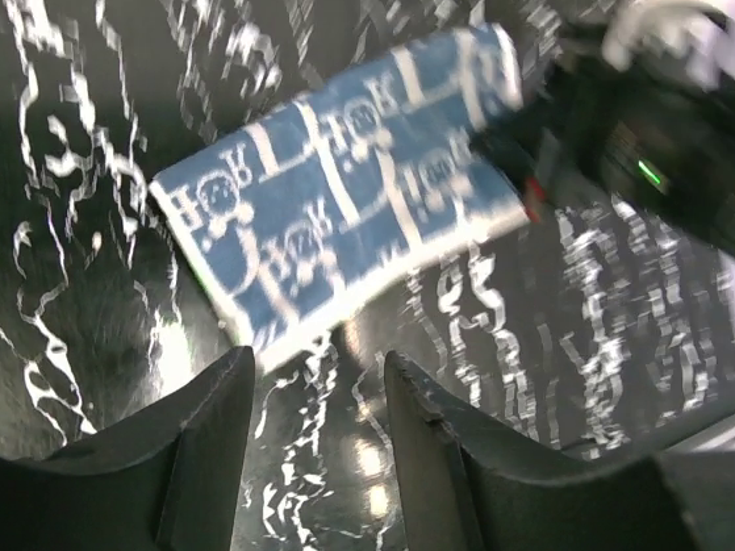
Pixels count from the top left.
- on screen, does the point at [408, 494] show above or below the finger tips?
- below
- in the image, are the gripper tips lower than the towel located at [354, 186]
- yes
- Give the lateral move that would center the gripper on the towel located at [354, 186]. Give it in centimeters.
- right 2.1cm
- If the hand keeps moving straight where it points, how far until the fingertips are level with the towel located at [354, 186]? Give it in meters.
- 0.207m
